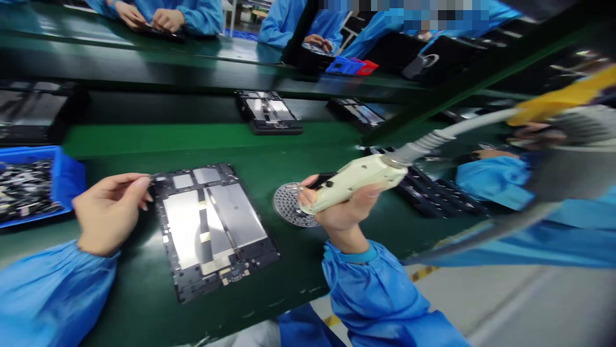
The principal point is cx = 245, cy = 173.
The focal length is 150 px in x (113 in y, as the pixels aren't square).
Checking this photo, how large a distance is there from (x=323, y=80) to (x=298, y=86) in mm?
149

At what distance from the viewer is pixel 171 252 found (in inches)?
8.42

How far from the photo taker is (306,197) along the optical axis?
0.215 m

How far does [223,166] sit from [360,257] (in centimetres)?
28.2

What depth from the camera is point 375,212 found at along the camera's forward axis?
33.4 cm

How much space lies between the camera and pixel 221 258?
0.217 meters

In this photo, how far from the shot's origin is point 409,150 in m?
0.117

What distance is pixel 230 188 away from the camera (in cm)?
28.5

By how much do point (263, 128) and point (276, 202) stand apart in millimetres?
270

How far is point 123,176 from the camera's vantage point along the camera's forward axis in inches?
8.04

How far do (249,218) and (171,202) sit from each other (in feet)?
0.445

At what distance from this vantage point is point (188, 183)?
27.7cm

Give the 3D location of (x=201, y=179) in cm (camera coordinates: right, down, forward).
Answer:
(-8.2, 1.5, 28.5)

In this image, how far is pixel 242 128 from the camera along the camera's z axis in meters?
0.440

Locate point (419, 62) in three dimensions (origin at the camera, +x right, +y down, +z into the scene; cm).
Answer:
(113.2, -95.5, 98.3)

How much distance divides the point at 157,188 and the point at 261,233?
200 millimetres

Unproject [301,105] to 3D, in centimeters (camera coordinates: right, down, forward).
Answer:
(23.1, -36.9, 62.0)

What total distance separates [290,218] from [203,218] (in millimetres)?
160
